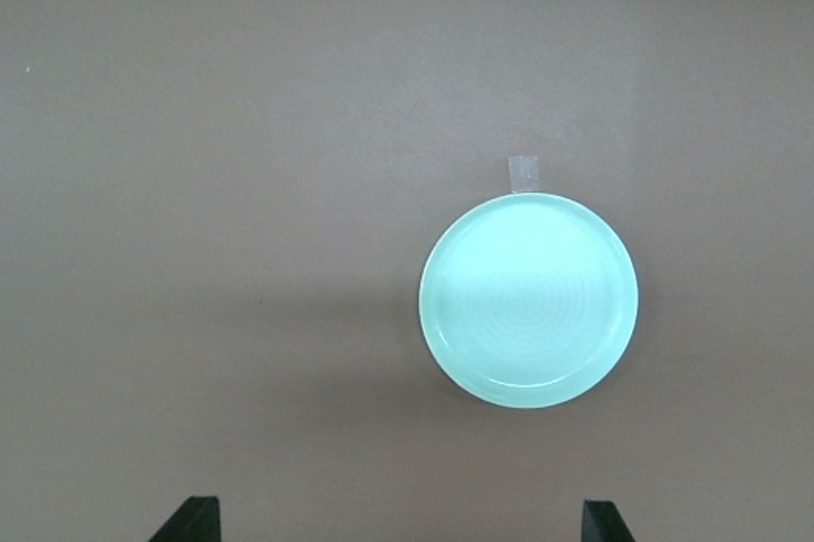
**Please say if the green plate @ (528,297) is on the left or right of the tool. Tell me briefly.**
The answer is right.

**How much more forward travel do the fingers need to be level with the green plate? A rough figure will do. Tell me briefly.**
About 14 inches.

